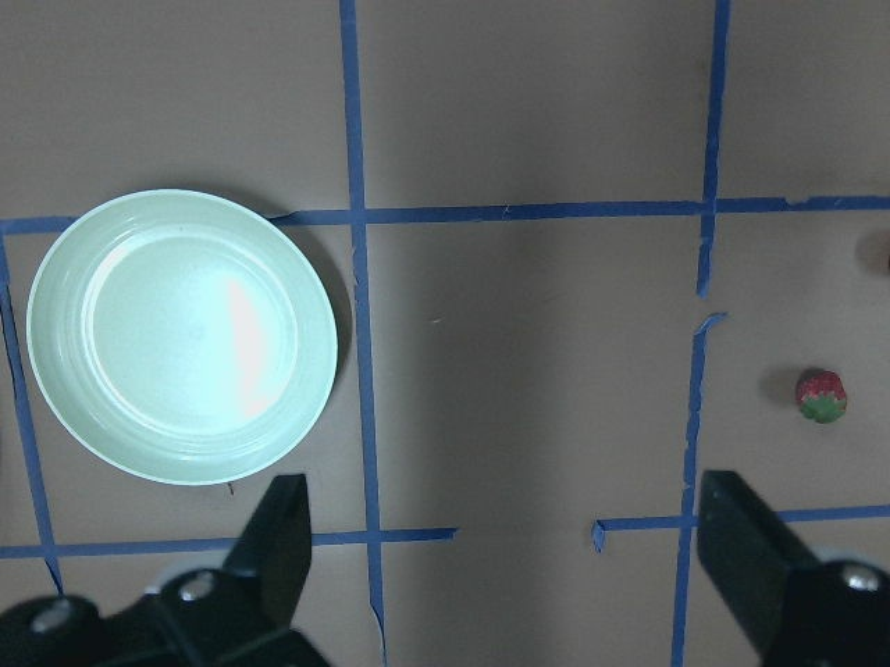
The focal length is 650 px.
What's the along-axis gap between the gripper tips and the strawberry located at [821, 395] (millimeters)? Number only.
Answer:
291
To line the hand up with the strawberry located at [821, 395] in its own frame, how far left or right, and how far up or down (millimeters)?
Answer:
236 right, 66 down
